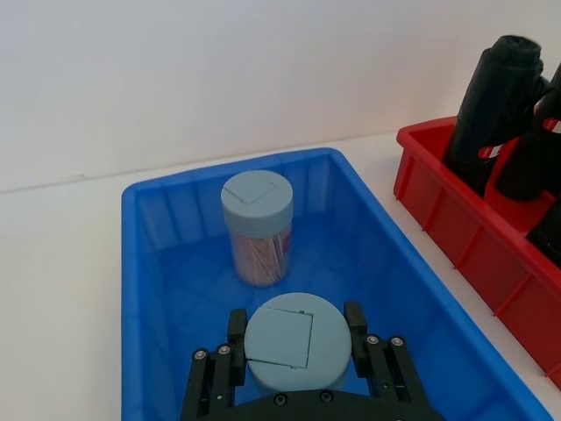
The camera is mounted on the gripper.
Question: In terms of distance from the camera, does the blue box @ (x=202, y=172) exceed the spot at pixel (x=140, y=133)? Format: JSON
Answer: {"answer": false}

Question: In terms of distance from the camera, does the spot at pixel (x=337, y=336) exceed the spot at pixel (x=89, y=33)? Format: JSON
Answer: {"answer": false}

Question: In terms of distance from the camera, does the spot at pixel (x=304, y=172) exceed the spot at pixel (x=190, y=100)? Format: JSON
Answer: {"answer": false}

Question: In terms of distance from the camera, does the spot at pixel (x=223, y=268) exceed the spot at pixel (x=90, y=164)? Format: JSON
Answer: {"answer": false}

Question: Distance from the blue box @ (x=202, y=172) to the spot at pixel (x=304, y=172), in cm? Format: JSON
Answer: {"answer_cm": 8.3}

